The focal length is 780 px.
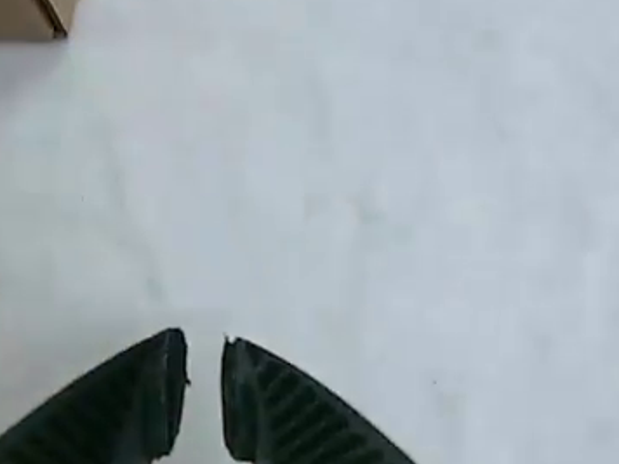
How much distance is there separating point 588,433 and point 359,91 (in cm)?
8.4

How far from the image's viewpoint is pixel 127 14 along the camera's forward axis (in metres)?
0.189

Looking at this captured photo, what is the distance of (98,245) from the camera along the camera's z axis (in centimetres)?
17.1

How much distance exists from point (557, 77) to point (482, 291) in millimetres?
50

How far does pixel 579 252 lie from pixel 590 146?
0.023m

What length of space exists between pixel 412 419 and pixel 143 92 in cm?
9.5

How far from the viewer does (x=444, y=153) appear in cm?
17.0

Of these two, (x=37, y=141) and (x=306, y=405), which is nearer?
(x=306, y=405)

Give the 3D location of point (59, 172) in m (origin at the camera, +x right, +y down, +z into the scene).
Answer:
(-0.058, -0.014, 0.178)

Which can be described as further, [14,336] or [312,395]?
[14,336]

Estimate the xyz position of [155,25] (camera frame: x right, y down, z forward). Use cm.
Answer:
(-3.7, -5.0, 18.7)

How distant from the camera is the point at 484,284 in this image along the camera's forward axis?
161mm

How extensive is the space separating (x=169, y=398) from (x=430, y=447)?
5.7 centimetres

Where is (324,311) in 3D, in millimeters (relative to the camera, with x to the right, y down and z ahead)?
(3, 16, 162)

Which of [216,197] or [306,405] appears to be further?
[216,197]

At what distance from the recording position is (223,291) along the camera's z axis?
164 mm

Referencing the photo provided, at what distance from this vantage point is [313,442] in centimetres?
10.9

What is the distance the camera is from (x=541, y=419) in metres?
0.152

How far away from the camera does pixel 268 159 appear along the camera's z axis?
0.172 meters

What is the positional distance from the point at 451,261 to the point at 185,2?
0.289 ft

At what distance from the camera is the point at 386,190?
16.8 centimetres
